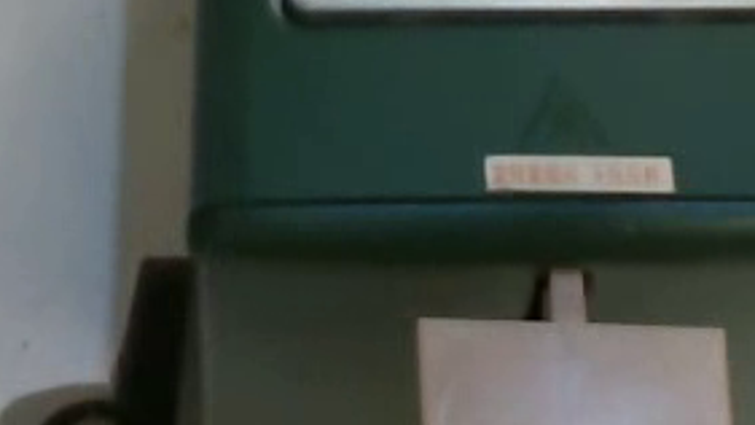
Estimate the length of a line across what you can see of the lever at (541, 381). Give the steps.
Real span ~ 5.1 cm
Endpoints: (417, 384), (729, 378)
Span in pixels = sqrt((729 - 417)**2 + (384 - 378)**2) = 312 px
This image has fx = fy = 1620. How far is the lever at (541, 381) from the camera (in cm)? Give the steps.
Distance from the camera = focal length * real span / span in pixels = 1620 * 5.1 / 312 = 26.5 cm
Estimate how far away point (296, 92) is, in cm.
27.6
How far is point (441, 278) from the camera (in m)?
0.272
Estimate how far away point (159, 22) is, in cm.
47.3
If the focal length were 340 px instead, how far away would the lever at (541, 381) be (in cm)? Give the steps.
Distance from the camera = focal length * real span / span in pixels = 340 * 5.1 / 312 = 5.6 cm
